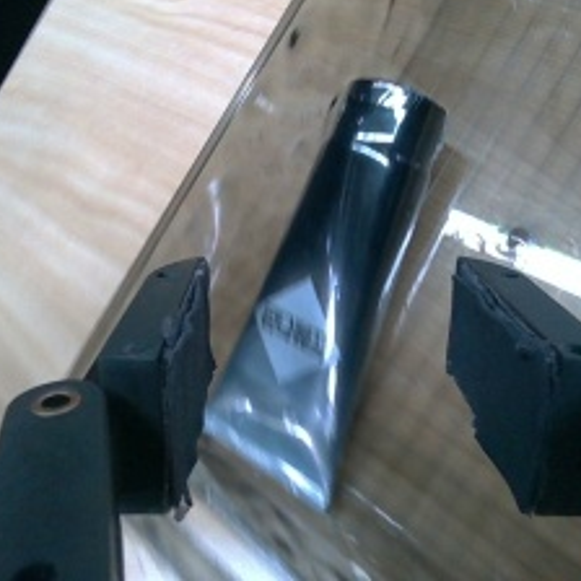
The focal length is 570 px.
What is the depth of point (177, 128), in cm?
28.0
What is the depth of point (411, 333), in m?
0.204
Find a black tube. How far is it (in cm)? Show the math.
Location: (343, 296)
Endpoints: (265, 469), (380, 81)
Span in pixels = sqrt((380 - 265)**2 + (469 - 81)**2) = 405 px
Actual span ~ 14.4 cm
Depth = focal length * actual span / span in pixels = 570 * 14.4 / 405 = 20.3 cm
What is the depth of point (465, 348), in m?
0.095
